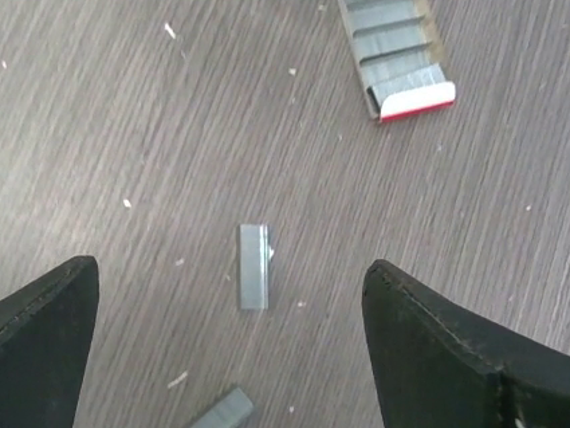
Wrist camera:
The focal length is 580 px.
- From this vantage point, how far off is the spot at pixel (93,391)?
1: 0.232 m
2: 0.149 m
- 1
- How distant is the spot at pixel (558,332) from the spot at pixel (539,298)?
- 0.018 m
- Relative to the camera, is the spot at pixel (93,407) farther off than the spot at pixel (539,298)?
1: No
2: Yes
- 1
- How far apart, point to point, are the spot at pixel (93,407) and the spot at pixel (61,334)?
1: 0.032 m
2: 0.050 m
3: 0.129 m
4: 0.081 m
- 3
